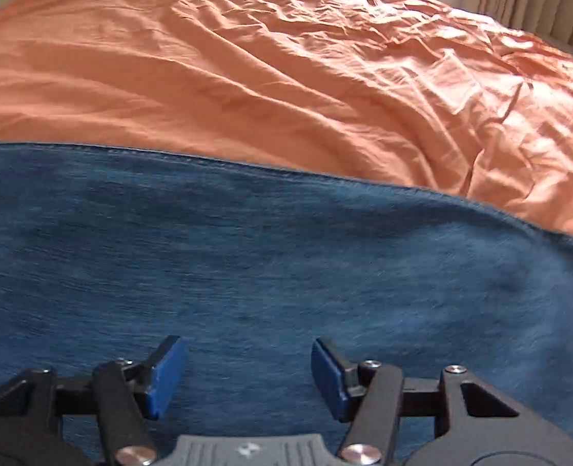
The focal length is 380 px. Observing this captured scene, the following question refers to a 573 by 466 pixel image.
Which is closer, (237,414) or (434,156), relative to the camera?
(237,414)

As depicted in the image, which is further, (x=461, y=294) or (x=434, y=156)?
(x=434, y=156)

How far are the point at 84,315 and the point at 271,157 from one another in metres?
0.183

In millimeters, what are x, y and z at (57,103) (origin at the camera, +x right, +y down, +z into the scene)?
(-247, -147, 348)

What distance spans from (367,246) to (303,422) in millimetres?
122

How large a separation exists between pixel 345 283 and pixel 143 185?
16.2cm

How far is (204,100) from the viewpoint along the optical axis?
0.350 m

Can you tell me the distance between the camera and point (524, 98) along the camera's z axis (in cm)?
45.2

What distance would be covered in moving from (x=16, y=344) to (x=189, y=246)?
126mm

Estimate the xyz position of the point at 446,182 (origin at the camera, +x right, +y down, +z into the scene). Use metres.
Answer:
(0.136, -0.044, 0.306)

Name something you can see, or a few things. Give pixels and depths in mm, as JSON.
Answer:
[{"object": "wrinkled orange sheet", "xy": [254, 78], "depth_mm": 381}]

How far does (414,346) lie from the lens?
0.656ft

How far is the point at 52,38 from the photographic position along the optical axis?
0.490 metres

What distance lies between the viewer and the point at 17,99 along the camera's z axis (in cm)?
35.1

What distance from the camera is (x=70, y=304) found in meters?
0.200

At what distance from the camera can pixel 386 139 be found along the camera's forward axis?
331 millimetres

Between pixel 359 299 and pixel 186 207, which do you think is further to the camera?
pixel 186 207

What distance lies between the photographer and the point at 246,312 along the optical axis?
209 millimetres
